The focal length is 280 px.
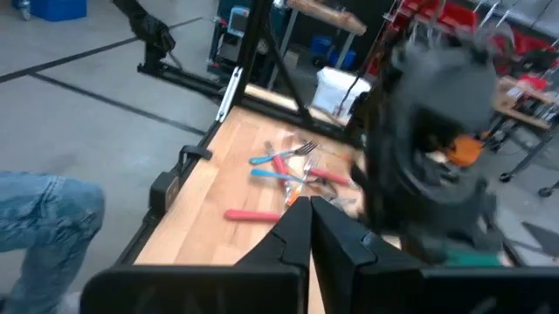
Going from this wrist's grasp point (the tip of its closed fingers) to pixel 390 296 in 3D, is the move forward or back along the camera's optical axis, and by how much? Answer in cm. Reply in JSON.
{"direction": "back", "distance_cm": 6.5}

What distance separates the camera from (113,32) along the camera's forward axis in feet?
10.44

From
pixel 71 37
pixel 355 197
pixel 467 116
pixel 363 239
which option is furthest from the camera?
pixel 71 37

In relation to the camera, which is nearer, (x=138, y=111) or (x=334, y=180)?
(x=334, y=180)

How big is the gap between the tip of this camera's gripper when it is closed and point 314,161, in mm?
593

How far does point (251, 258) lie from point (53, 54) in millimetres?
3185

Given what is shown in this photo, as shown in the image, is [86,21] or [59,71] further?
[86,21]

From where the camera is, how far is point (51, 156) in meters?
1.54

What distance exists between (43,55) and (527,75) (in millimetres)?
4956

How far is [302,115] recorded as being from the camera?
0.80m

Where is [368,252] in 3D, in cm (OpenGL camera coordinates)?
(1.9, -2.1, -6.3)

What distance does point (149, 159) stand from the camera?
1774 mm

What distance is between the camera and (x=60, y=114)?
184.1cm

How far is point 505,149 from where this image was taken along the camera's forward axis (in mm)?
3640

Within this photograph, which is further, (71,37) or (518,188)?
(518,188)

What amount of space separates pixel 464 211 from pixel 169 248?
35.8cm

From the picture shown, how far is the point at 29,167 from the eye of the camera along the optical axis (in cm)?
144.4

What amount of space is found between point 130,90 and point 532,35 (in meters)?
4.97

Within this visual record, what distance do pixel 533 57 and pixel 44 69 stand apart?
498.5 centimetres

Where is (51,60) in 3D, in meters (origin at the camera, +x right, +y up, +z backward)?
(-1.913, 0.802, -2.314)

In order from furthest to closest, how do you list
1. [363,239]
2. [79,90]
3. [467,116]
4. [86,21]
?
[86,21], [79,90], [467,116], [363,239]

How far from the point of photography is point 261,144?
68.5cm

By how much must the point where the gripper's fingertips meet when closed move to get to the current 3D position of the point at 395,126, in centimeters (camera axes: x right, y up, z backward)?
(7.9, 4.3, -11.6)

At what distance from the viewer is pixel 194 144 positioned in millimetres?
2033

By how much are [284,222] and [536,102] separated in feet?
13.41

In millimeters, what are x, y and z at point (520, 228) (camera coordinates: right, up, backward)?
(2152, -641, -2533)

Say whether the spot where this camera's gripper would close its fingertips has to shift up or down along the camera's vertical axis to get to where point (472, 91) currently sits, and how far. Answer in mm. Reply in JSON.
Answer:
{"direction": "up", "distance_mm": 69}
